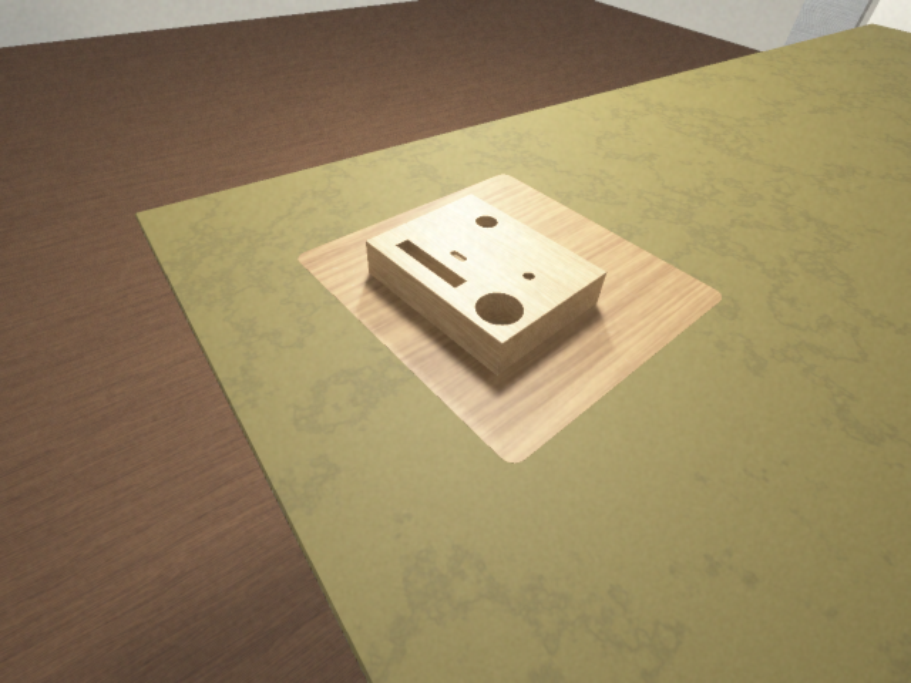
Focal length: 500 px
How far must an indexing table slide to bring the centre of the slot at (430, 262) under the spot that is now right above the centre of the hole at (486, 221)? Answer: 0.095 metres
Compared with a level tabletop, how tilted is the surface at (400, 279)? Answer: 90 degrees
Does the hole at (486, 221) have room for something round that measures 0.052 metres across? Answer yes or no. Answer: no
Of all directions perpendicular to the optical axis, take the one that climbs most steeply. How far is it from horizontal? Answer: 44 degrees
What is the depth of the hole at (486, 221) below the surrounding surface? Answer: 0.013 metres
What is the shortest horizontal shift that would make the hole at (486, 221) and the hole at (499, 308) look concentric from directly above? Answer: 0.137 metres
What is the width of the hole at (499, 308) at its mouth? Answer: 0.043 metres
